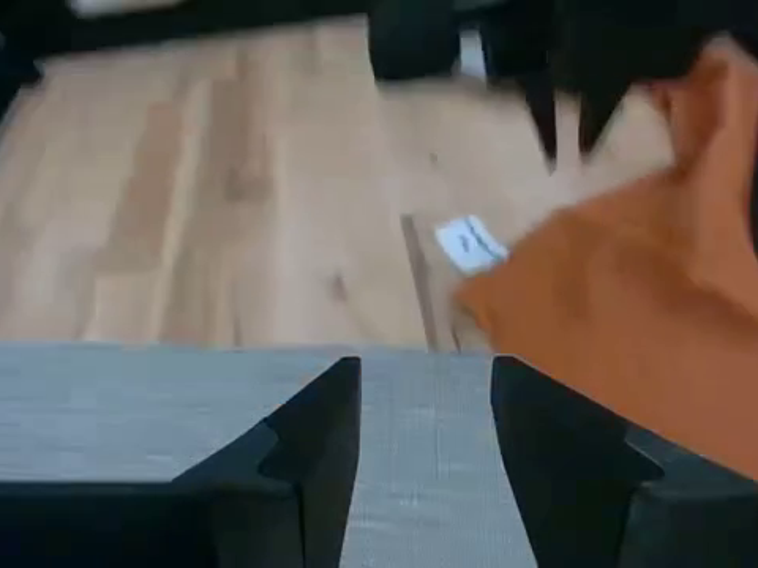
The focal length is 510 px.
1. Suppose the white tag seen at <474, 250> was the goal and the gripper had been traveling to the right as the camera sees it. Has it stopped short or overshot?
stopped short
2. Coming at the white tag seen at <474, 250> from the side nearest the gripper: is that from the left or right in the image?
left
